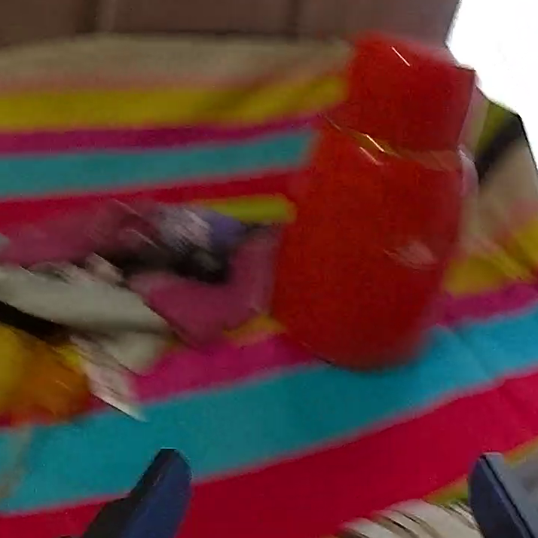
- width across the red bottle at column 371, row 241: 4.2 inches
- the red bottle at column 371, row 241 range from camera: 11.0 inches
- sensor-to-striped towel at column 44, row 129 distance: 18.6 inches
